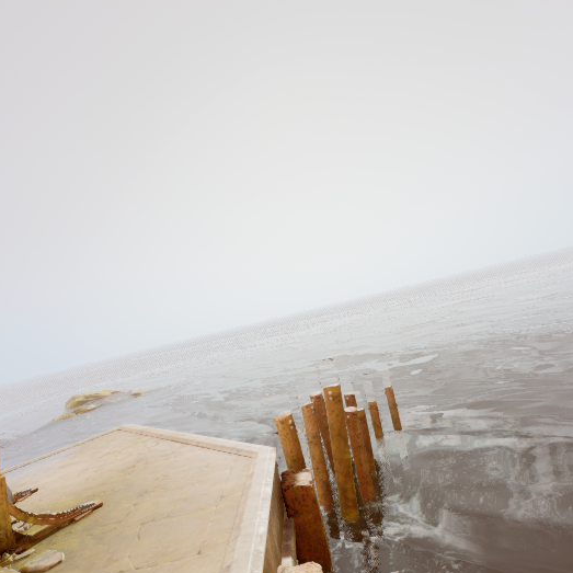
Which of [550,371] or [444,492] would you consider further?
[550,371]

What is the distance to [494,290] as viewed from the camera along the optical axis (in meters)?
57.3

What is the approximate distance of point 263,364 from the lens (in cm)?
3496

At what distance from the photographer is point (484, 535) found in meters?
6.00

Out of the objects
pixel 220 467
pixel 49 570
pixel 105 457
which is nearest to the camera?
pixel 49 570

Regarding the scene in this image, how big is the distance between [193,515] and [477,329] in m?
26.3

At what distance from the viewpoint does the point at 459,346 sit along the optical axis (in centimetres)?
2111

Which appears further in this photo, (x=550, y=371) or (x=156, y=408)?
(x=156, y=408)

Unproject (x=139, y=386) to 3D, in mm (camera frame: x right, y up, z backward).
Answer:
(-17833, -12103, -42530)

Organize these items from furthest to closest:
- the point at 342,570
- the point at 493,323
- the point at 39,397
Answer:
the point at 39,397 > the point at 493,323 > the point at 342,570

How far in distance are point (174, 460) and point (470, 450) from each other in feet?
23.3

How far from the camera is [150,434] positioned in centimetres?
754

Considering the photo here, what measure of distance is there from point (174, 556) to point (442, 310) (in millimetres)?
47367

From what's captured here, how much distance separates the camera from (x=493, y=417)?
33.9 feet

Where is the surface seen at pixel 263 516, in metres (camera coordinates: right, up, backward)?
(-0.22, -2.18, -3.40)

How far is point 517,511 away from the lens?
6.38 meters

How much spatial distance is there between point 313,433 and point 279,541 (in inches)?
99.4

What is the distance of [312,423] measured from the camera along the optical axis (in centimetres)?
642

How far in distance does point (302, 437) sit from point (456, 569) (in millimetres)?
7239

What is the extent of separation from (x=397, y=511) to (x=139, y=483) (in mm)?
5031

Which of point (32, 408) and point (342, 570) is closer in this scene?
point (342, 570)

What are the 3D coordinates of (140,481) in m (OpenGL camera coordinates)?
(-2.09, -2.79, -5.08)

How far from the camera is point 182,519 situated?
3742mm
